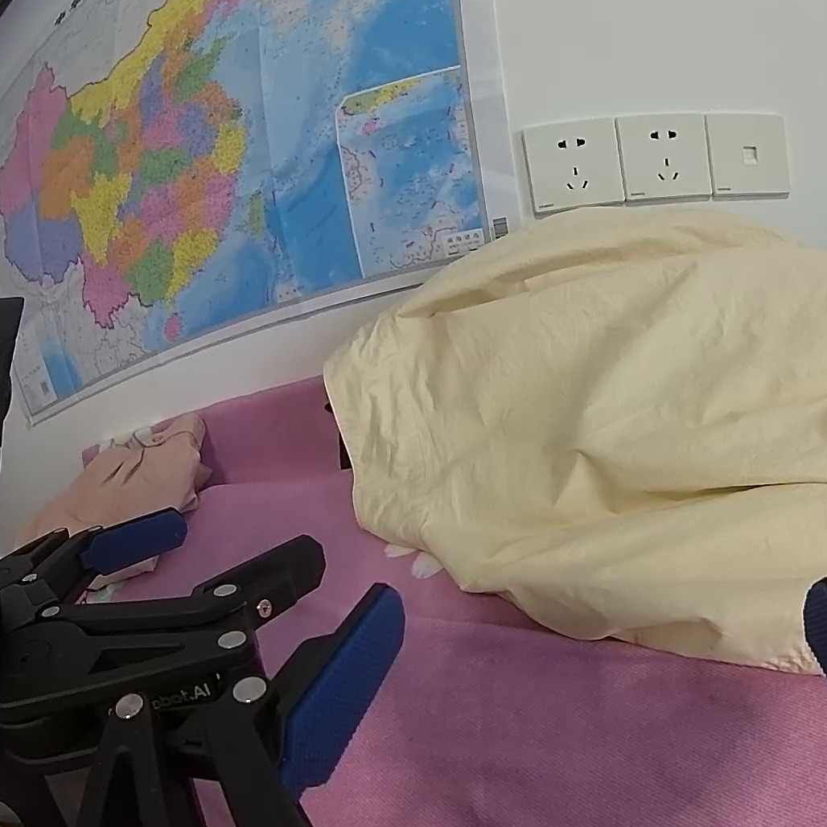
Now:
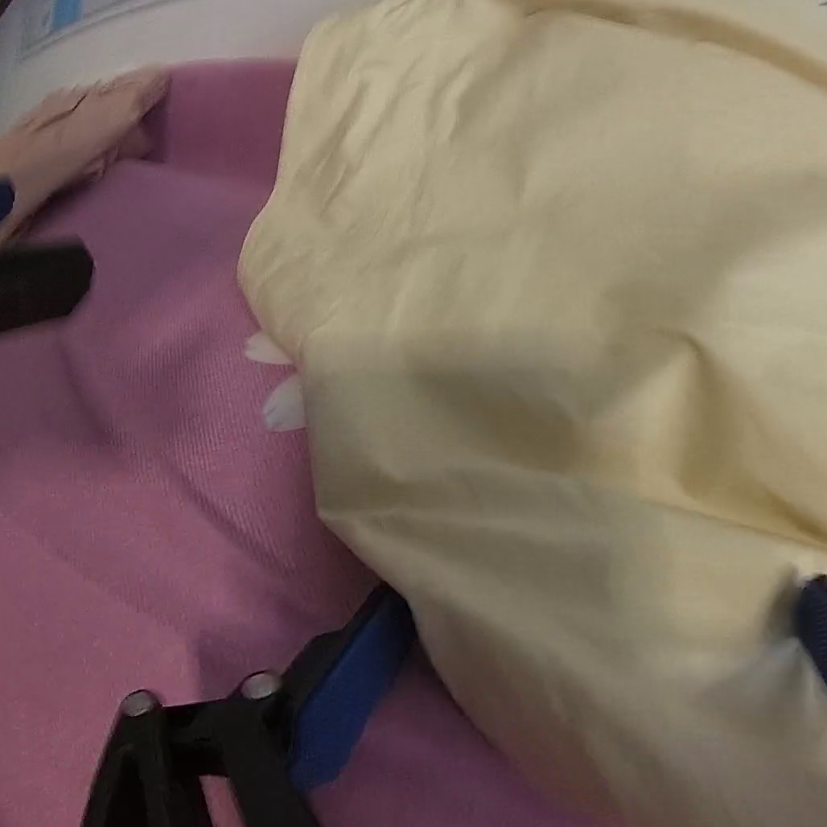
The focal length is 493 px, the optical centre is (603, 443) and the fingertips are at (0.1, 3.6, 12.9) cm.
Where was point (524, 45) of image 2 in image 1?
[441, 339]
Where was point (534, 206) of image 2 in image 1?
[492, 423]
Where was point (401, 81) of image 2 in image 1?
[391, 387]
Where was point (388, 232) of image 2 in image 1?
[430, 468]
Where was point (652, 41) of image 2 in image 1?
[501, 302]
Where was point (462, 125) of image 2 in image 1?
[436, 399]
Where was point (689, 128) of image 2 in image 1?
[542, 343]
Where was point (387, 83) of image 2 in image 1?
[385, 391]
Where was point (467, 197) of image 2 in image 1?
[460, 434]
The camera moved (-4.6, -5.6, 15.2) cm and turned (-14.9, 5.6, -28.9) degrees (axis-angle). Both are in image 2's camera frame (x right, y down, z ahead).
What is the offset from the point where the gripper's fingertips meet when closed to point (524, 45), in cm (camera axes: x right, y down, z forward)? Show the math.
In image 1: (441, 339)
Lens distortion: too large to triangulate
Depth ≈ 14.5 cm
Right of the camera ≈ -3.1 cm
Down from the camera ≈ -15.7 cm
From the fingertips = (right, down, depth) − fingertips = (-3.1, -15.7, 14.5) − (0.1, 3.6, 12.9) = (-3.2, -19.3, 1.6) cm
Between the fingers? no
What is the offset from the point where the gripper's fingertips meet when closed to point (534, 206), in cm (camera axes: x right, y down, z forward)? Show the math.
In image 1: (492, 423)
Lens distortion: large, but it has little effect on this depth
With the camera's turn undone = (492, 423) rotated by (14.9, -5.6, 28.9) degrees = (493, 224)
Shift in x = 493 − 534 = -41 px
Pixels from centre = 493 − 603 = -110 px
Depth = (focal length × move right − pixels from centre × move ahead) / shift = (493 × (-4.6) − (-110) × 15.2) / (-41) = (-2267.8 − (-1672)) / (-41) = -595.8 / (-41) = 14.5 cm
Right of the camera ≈ -2.3 cm
Down from the camera ≈ -7.6 cm
From the fingertips = (right, down, depth) − fingertips = (-2.3, -7.6, 14.5) − (0.1, 3.6, 12.9) = (-2.4, -11.2, 1.6) cm
Between the fingers? no
